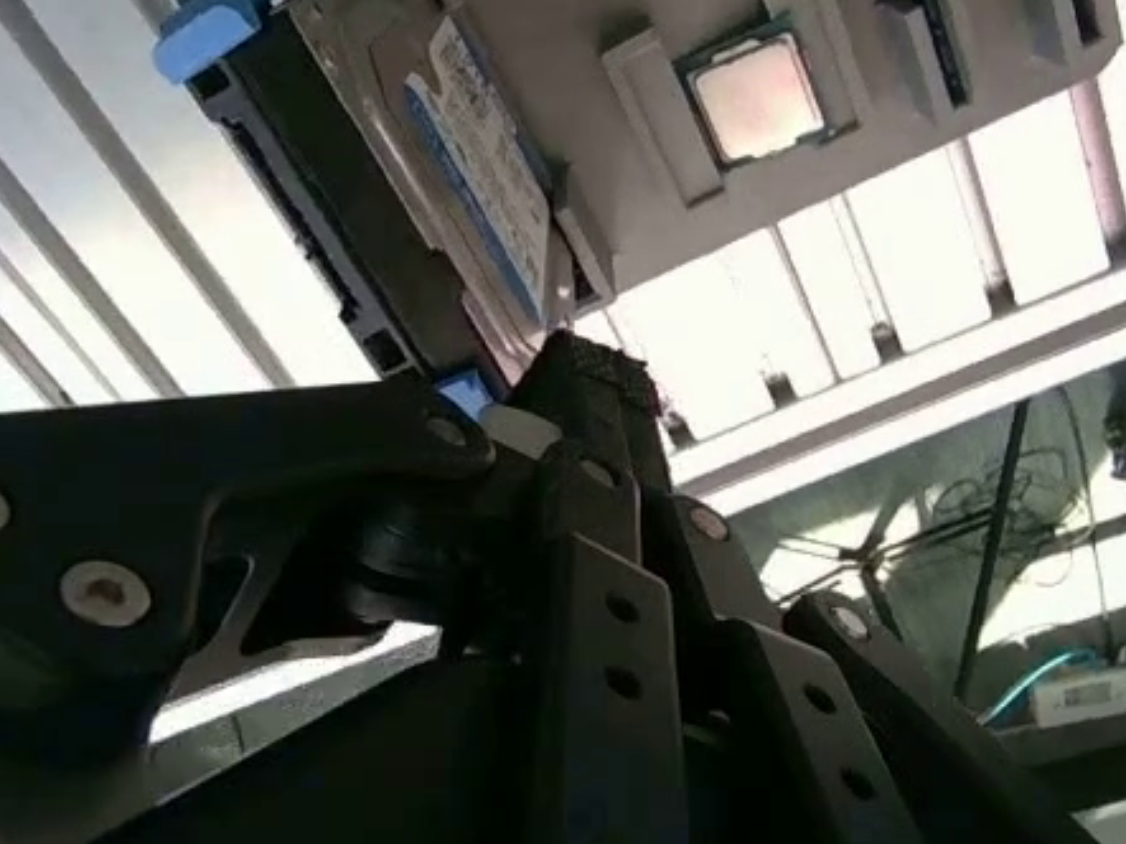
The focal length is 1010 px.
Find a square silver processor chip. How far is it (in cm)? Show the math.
Pixel: (756, 95)
Edge pixels: (737, 48), (773, 151)
Size in the image = √((773 − 737)² + (151 − 48)²) = 109 px
Actual size ≈ 3.2 cm
Depth = focal length × actual size / size in the image = 1010 × 3.2 / 109 = 29.7 cm
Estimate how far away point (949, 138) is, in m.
0.310
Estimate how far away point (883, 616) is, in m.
1.376
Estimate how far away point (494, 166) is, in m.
0.244
